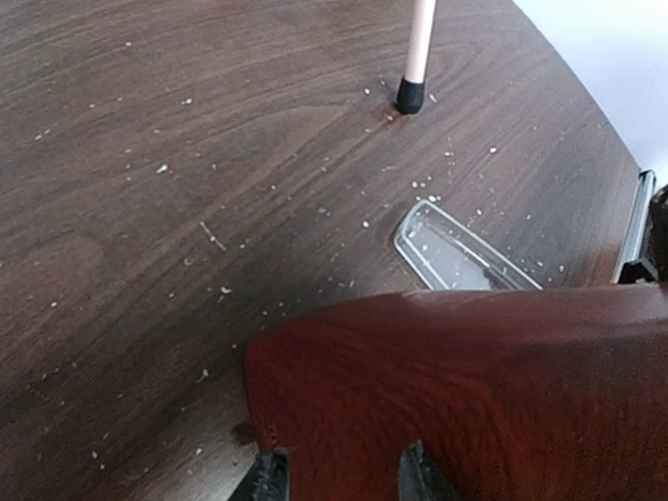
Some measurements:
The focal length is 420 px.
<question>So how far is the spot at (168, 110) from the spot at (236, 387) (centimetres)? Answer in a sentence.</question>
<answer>The spot at (236, 387) lies at a distance from the spot at (168, 110) of about 15.0 cm.</answer>
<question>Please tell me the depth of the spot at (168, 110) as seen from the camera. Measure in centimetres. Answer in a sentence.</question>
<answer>The camera sees the spot at (168, 110) at a depth of 21.2 cm.</answer>
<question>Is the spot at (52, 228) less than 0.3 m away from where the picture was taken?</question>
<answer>yep</answer>
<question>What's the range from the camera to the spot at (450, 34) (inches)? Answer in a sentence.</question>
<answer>From the viewpoint of this photo, the spot at (450, 34) is 15.2 in away.</answer>
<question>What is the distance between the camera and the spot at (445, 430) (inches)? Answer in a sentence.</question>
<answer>Looking through the camera, the spot at (445, 430) is about 3.7 in away.</answer>
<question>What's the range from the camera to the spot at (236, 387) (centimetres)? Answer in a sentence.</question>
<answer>Looking through the camera, the spot at (236, 387) is about 17.8 cm away.</answer>
